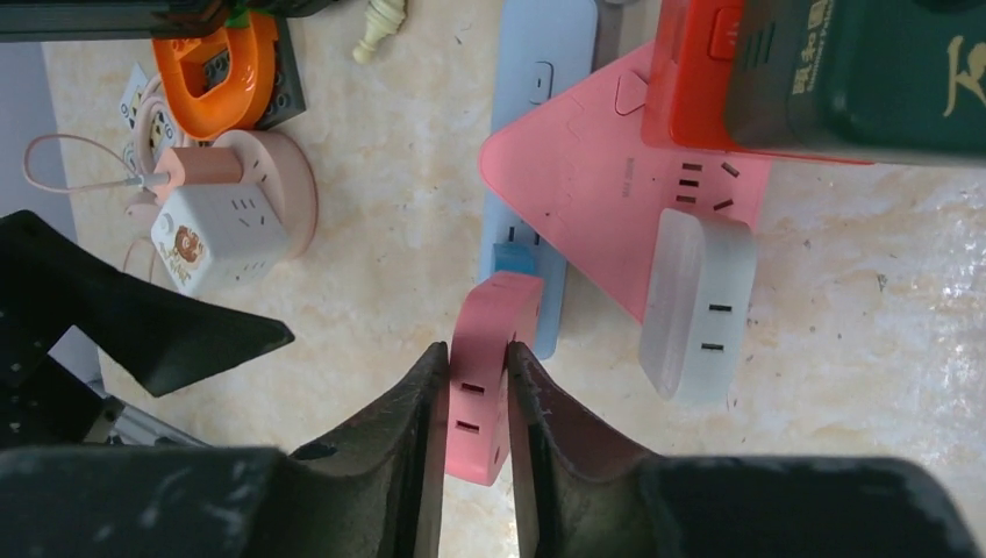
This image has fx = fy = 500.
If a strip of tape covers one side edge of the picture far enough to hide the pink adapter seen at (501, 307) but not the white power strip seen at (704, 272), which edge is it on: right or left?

left

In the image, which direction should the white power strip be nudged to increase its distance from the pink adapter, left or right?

right

